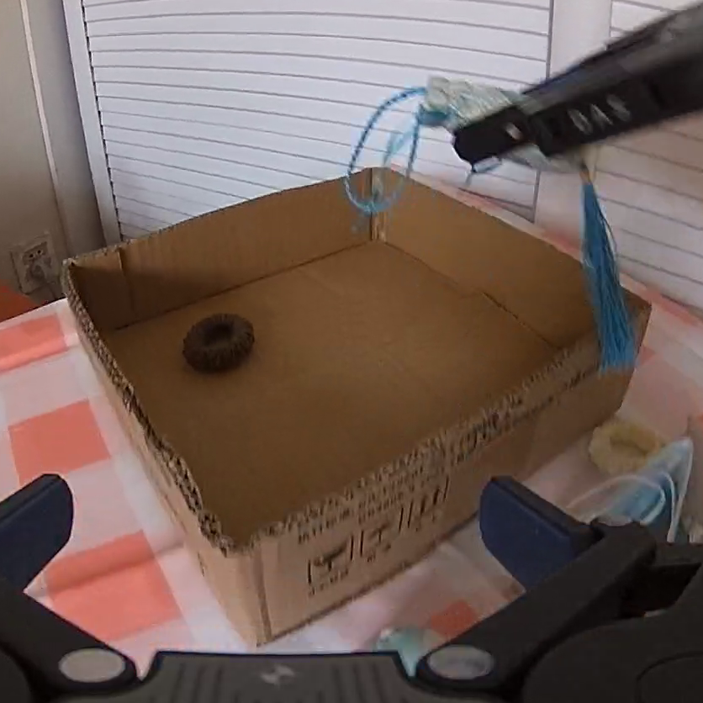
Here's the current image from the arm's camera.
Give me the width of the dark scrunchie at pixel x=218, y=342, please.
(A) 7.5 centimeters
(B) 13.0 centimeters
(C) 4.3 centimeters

C

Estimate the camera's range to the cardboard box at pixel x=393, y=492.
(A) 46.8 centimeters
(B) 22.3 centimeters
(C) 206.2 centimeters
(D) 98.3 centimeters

B

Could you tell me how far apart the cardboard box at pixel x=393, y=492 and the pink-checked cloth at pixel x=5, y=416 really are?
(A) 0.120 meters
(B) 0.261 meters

B

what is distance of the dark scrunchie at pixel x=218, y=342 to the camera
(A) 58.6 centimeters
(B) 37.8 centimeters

B

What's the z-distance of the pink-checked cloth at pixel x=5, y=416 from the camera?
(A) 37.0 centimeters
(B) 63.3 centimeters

A

